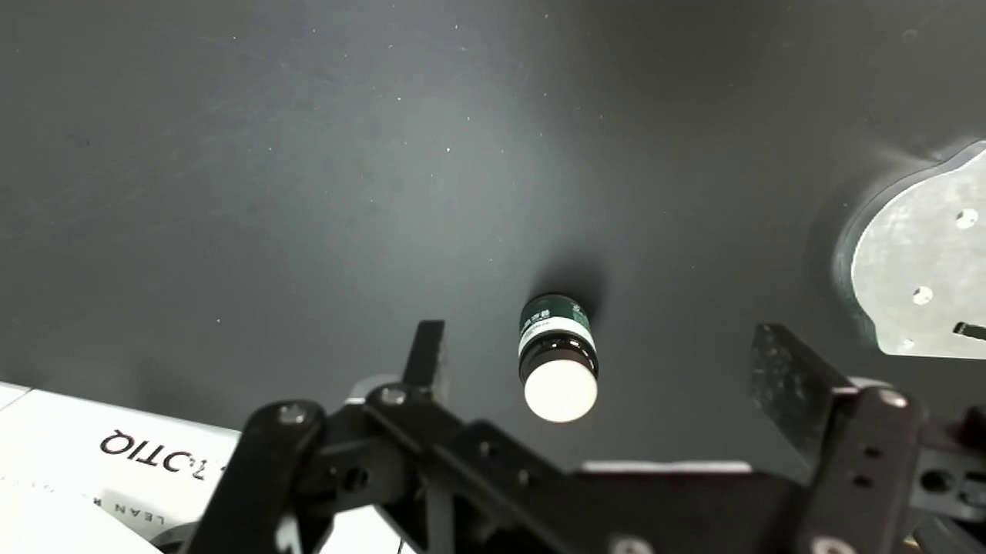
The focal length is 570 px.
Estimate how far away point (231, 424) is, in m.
0.599
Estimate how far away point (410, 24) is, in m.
0.444
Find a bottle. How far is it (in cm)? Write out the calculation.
Pixel: (558, 338)
Endpoints: (518, 359), (597, 356)
Span in pixels = sqrt((597 - 518)^2 + (359 - 356)^2) = 79 px
Real span: about 6.1 cm
Depth = focal length * real span / span in pixels = 570 * 6.1 / 79 = 44.0 cm
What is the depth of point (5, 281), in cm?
54.3
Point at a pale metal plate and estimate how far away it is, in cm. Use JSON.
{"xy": [925, 265], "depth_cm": 47.7}
